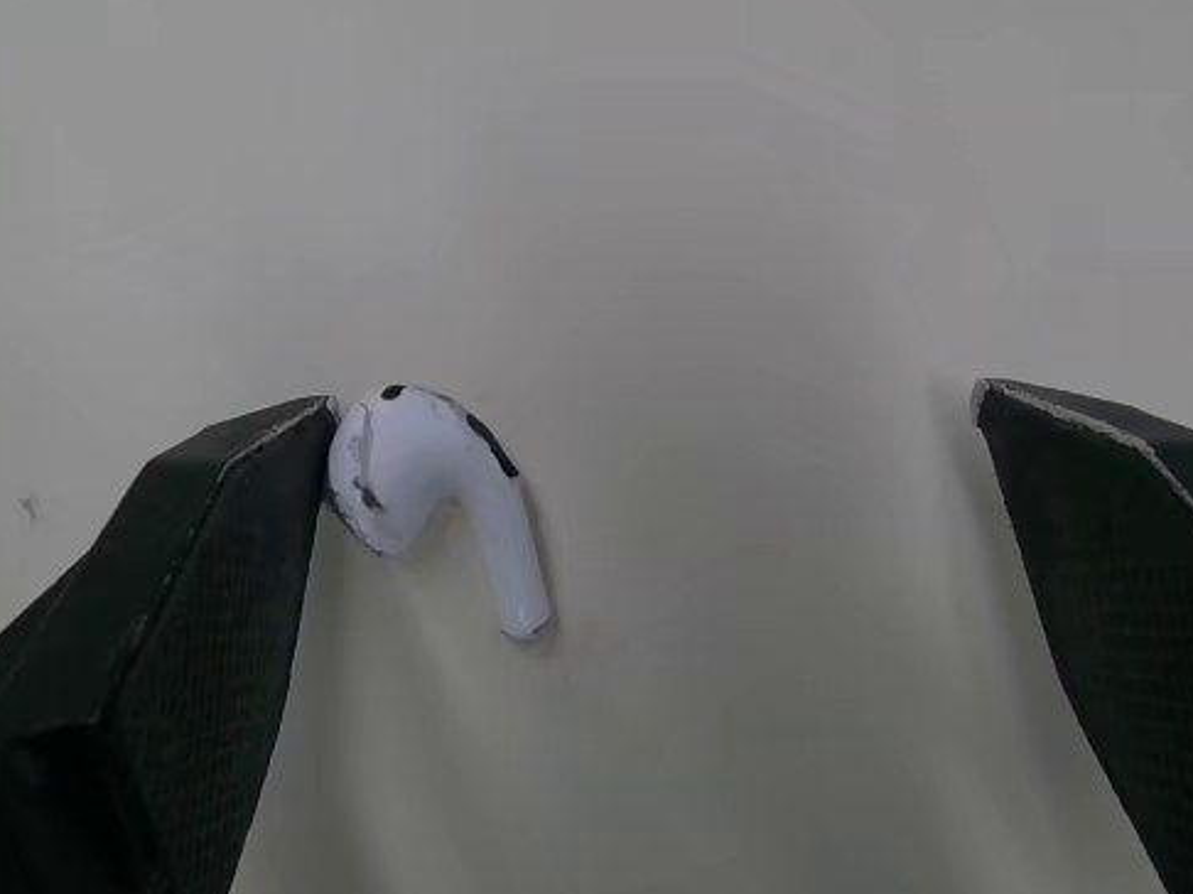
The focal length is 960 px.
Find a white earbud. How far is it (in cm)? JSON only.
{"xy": [438, 480], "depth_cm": 10.9}
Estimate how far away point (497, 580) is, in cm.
11.0
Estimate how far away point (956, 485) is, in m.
0.120
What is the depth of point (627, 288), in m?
0.120
